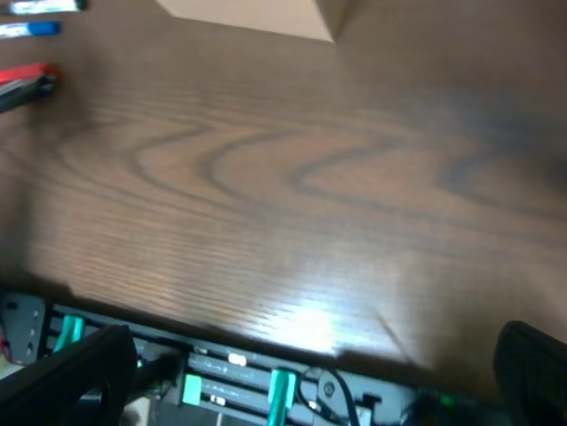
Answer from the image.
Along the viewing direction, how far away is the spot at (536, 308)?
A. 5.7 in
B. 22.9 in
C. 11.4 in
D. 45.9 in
C.
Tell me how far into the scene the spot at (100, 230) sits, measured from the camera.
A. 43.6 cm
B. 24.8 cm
A.
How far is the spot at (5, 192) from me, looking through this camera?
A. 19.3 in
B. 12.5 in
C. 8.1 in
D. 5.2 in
A.
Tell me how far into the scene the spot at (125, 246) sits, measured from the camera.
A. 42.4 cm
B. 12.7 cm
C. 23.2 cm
A.
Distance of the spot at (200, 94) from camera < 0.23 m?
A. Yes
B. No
B.
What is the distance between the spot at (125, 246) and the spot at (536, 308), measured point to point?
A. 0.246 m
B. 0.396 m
B.
